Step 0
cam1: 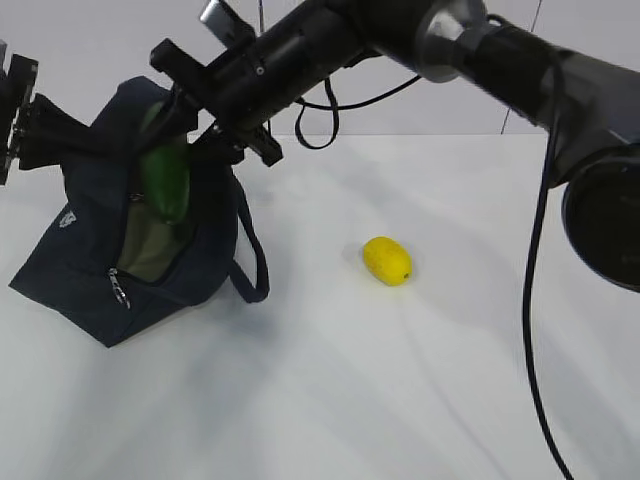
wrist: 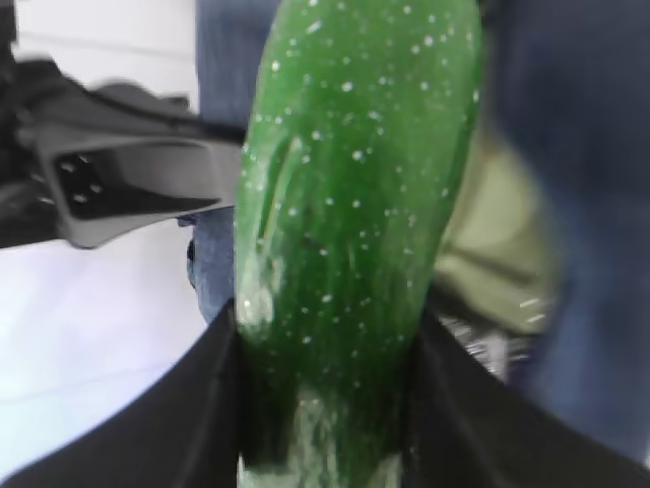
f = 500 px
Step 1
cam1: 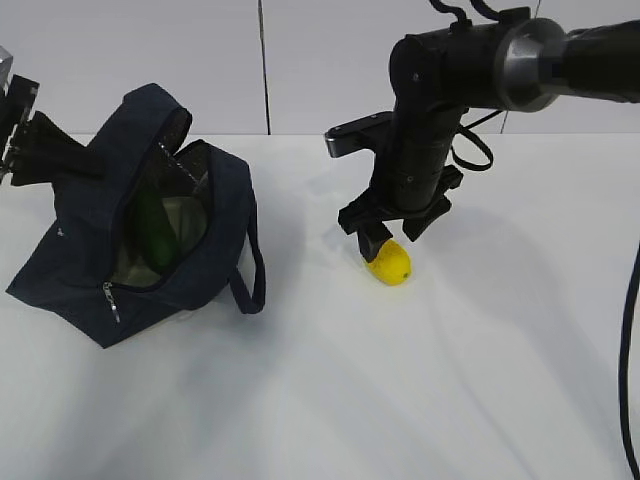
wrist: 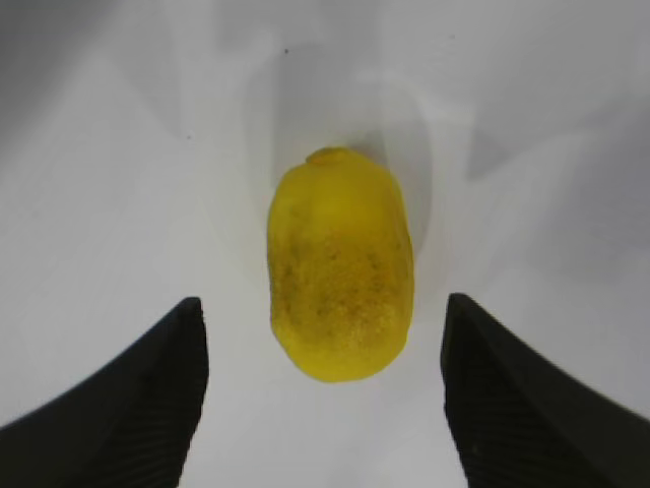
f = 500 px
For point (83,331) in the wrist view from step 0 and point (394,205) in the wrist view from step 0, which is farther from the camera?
point (83,331) in the wrist view from step 0

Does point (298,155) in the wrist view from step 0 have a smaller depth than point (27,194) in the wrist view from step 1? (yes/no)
yes

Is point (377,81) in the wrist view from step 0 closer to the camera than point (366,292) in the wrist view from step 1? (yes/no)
yes

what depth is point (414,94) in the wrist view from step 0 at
0.082m

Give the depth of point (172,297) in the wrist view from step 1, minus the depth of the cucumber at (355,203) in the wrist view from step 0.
0.087m

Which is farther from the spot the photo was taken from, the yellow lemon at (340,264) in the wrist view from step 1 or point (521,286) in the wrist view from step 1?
point (521,286) in the wrist view from step 1

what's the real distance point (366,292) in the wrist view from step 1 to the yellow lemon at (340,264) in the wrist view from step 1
0.010m

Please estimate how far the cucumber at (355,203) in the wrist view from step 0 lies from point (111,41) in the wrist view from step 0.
0.756m

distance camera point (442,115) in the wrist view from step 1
0.157m

